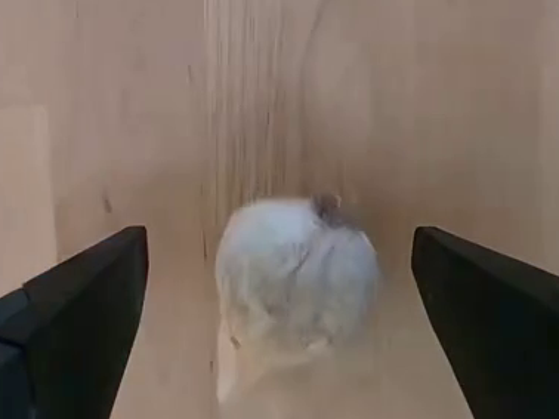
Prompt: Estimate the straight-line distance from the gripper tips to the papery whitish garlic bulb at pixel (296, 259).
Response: 0.4in.

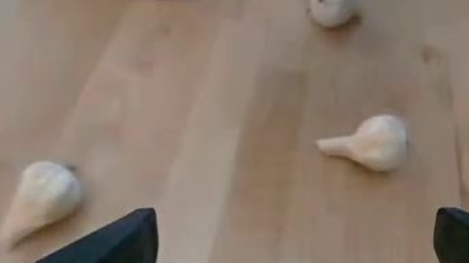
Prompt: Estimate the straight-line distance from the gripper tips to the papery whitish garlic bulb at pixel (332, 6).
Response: 15.0in.

